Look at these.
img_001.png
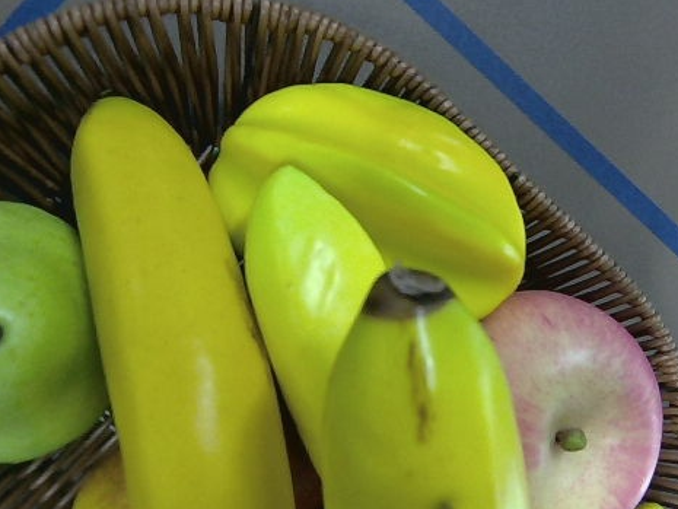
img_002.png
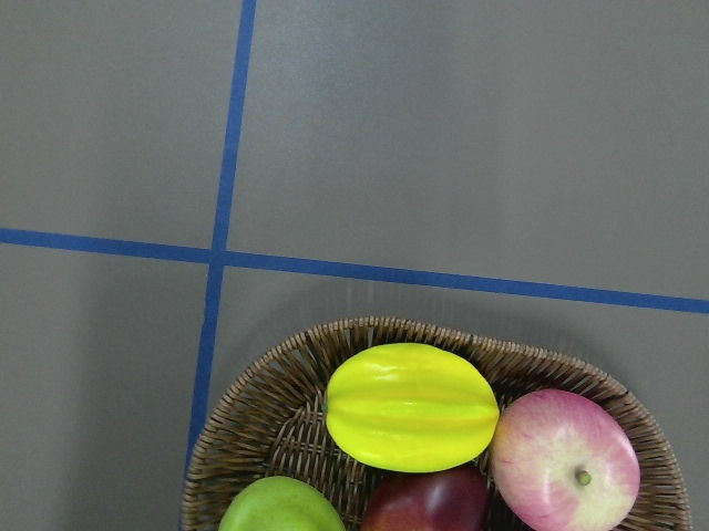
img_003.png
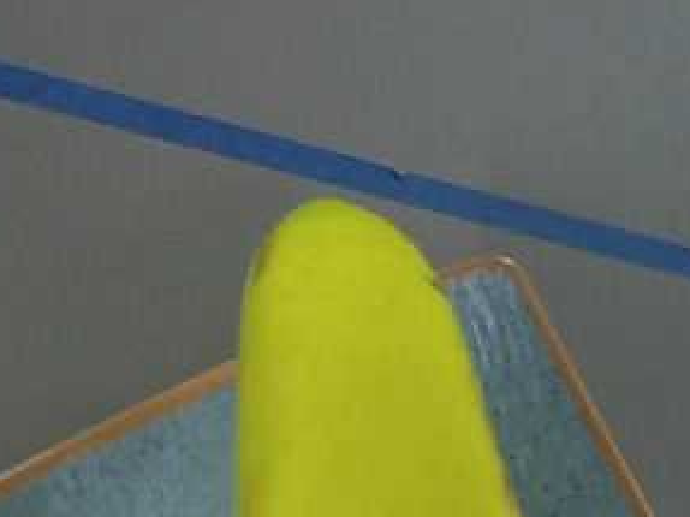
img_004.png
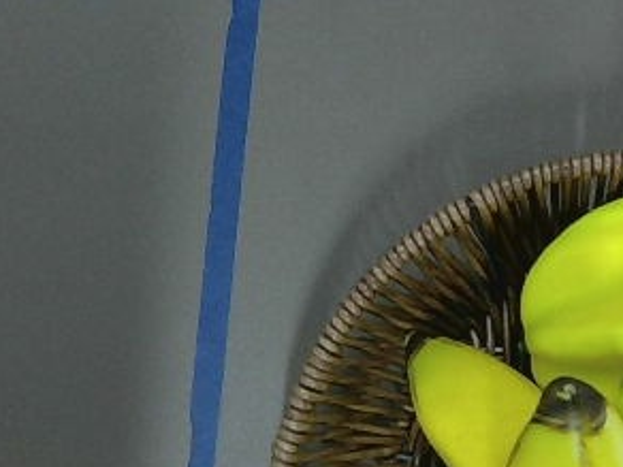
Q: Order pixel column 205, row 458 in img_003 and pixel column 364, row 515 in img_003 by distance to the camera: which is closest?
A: Pixel column 364, row 515 in img_003.
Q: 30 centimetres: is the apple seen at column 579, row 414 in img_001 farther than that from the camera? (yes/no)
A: No.
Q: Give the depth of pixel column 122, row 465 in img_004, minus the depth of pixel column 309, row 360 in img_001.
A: 18.5 centimetres.
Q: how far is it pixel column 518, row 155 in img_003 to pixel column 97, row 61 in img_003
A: 12.6 centimetres.
